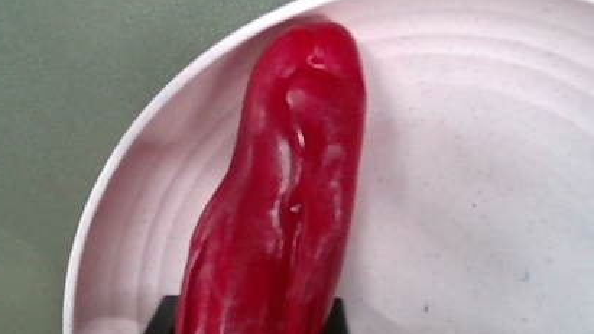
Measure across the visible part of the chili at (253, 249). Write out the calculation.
Physical span ≈ 3.4 cm
Edge pixels: (193, 238), (339, 265)
Apparent span = √((339 - 193)² + (265 - 238)²) = 148 px
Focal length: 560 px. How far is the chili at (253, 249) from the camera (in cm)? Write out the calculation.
Distance = focal length · physical span / apparent span = 560 · 3.4 / 148 = 12.9 cm
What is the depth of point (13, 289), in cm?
18.0
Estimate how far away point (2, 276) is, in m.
0.18
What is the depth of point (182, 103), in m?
0.14
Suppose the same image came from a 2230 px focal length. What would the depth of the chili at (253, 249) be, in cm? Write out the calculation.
Distance = focal length · physical span / apparent span = 2230 · 3.4 / 148 = 51.2 cm
